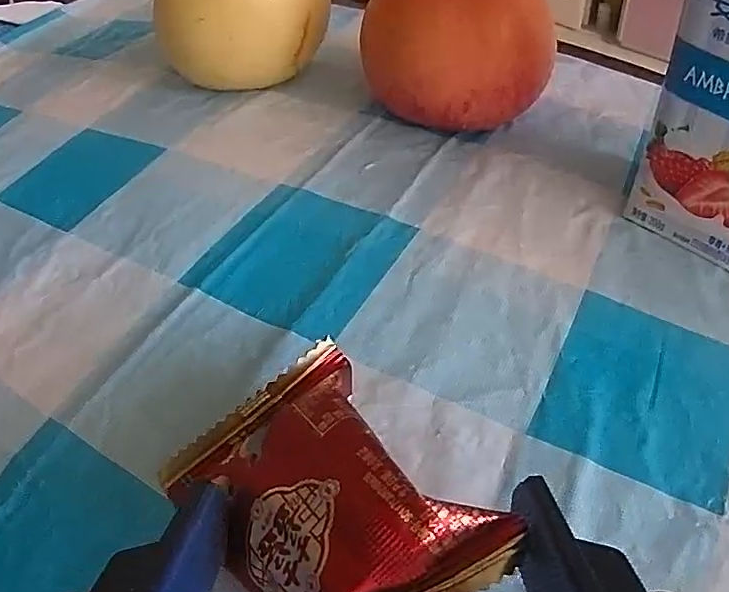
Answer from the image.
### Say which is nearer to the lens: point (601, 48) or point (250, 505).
Point (250, 505).

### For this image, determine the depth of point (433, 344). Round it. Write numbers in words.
Seventeen centimetres.

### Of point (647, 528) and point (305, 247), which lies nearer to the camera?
Point (647, 528).

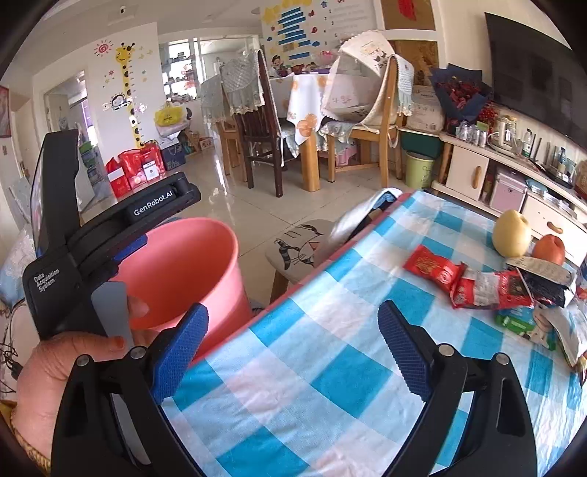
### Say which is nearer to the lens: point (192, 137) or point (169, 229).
Point (169, 229).

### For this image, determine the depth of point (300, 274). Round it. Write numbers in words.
Fifty-five centimetres.

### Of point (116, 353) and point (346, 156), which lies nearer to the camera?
Point (116, 353).

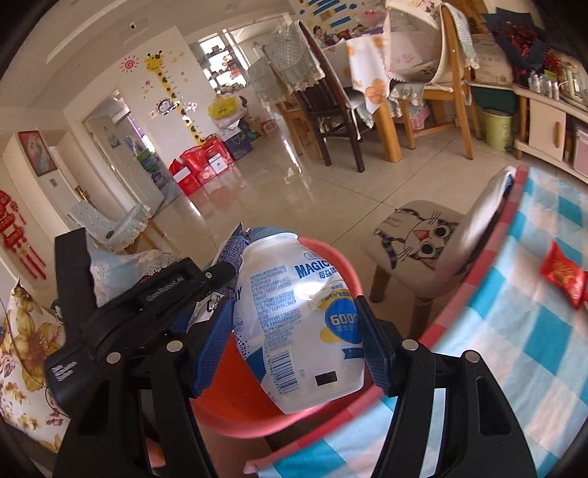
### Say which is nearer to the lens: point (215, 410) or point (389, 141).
Point (215, 410).

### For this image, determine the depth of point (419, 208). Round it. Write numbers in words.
Fifty-four centimetres.

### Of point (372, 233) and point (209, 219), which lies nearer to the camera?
Point (372, 233).

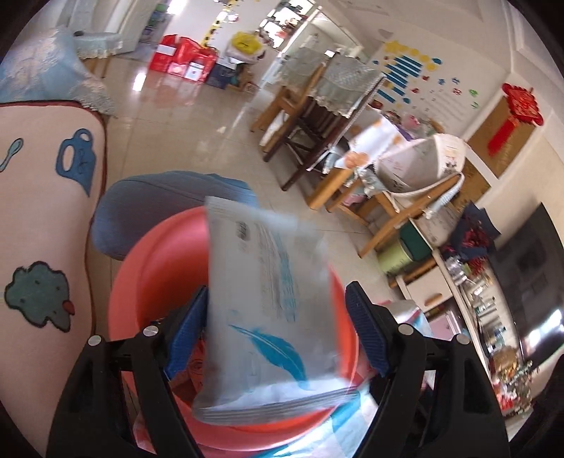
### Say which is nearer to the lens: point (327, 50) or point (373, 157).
Point (373, 157).

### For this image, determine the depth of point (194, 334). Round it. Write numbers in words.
Nine centimetres.

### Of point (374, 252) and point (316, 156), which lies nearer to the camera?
Point (316, 156).

